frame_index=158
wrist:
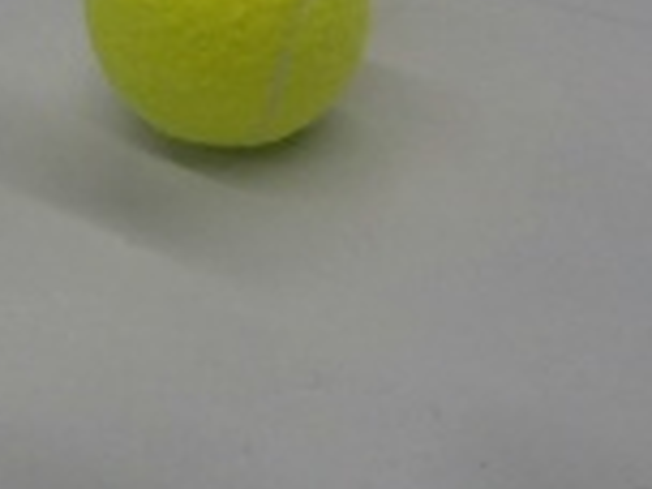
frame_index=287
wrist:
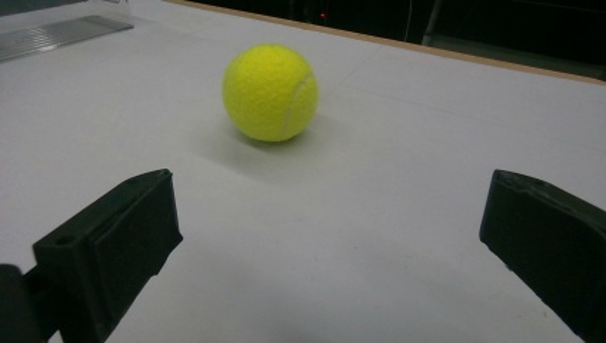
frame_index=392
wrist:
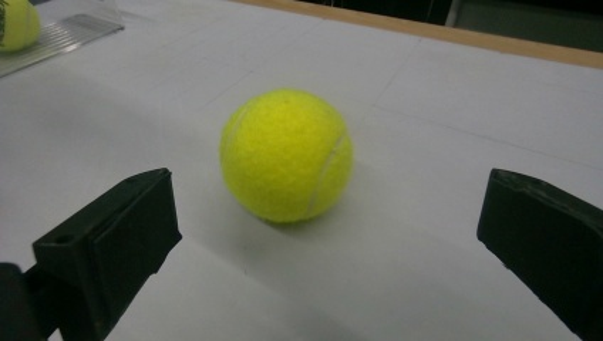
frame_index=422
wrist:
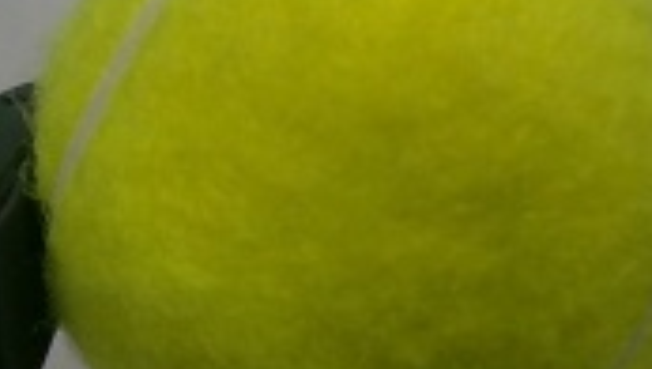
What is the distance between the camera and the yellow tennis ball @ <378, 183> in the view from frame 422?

5.0 cm

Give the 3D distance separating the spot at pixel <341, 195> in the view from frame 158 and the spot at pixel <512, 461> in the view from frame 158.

8.1 cm

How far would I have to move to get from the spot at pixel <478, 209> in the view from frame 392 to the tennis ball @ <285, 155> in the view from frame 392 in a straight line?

12.1 cm

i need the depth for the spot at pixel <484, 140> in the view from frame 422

4.9 cm

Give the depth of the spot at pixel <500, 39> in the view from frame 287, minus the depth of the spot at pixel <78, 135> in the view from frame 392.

103.2 cm

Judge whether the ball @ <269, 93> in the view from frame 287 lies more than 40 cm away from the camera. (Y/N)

N

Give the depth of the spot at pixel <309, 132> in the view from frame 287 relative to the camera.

24.5 cm

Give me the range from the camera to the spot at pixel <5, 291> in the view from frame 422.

7.0 cm

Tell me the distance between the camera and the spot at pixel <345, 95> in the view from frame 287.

29.9 cm

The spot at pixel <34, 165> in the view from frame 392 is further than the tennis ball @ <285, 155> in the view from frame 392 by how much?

7.7 cm

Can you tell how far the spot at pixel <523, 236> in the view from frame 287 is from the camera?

7.7 cm

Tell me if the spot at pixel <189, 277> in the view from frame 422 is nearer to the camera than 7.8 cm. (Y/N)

Y

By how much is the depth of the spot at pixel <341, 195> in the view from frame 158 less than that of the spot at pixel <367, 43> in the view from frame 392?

10.4 cm

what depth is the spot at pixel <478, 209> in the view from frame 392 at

17.6 cm

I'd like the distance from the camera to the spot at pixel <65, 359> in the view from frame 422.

13.8 cm

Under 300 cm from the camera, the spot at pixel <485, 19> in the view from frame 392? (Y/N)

Y

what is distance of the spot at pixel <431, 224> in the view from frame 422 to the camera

5.0 cm

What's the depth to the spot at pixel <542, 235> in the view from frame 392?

7.2 cm

